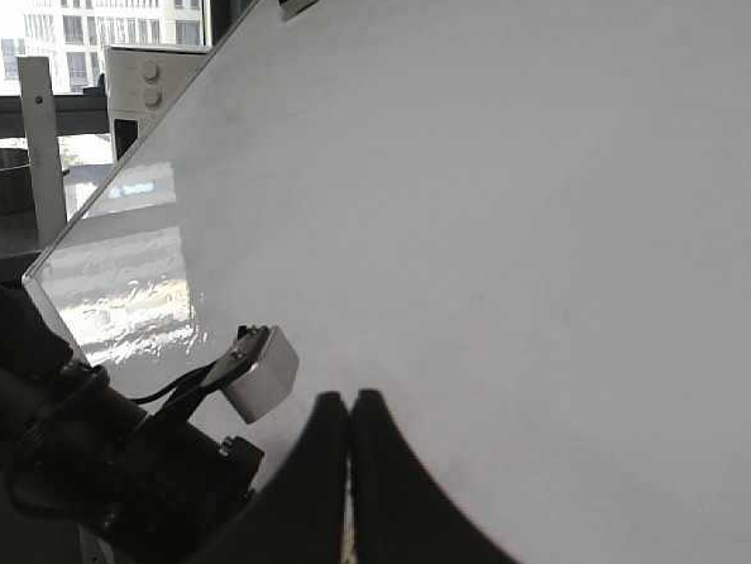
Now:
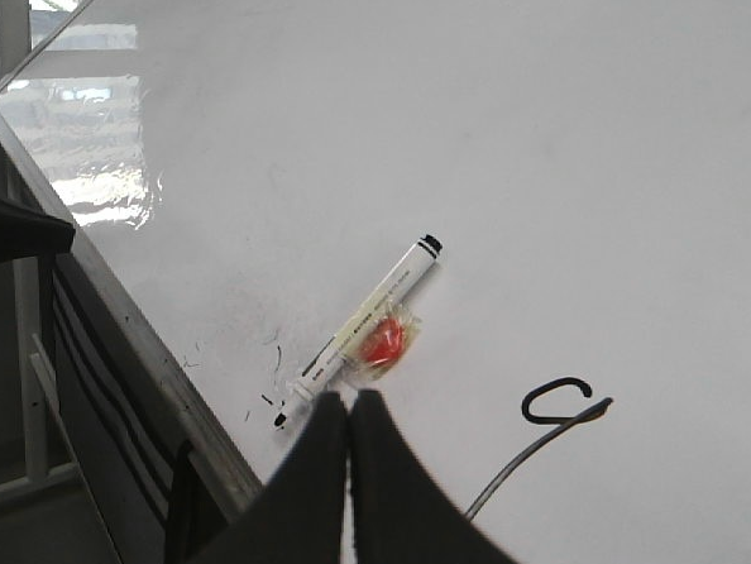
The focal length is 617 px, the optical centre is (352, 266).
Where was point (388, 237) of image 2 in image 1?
[416, 407]
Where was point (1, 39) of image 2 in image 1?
[39, 214]
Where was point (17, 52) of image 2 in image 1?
[54, 225]
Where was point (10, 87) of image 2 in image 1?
[51, 258]
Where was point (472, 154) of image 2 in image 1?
[490, 312]
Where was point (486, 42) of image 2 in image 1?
[488, 190]
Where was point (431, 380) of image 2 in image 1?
out of view
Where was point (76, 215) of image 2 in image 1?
hidden
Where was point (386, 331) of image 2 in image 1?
hidden
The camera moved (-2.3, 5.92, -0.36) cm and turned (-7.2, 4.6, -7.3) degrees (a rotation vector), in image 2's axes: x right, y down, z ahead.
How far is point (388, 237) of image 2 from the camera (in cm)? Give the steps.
In image 1: (416, 407)
Lens distortion: small
Without the rotation = (416, 407) rotated by (7.2, -4.6, 7.3) degrees = (352, 331)
Shift in y = 331 − 237 = 94 px
Pixels from centre = 331 − 266 = 65 px
Depth = (focal length × move down − pixels from centre × move ahead) ÷ shift = (617 × 5.92 − 65 × (-0.36)) ÷ 94 = (3652.64 − (-23.4)) ÷ 94 = 3676.04 ÷ 94 = 39.1 cm
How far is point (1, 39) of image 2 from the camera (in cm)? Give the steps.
In image 1: (39, 214)
Lens distortion: small
Without the rotation = (39, 214) rotated by (7.2, -4.6, 7.3) degrees = (-19, 85)
Shift in y = 85 − 39 = 46 px
Pixels from centre = 85 − 266 = -181 px
Depth = (focal length × move down − pixels from centre × move ahead) ÷ shift = (617 × 5.92 − (-181) × (-0.36)) ÷ 46 = (3652.64 − 65.16) ÷ 46 = 3587.48 ÷ 46 = 78.0 cm
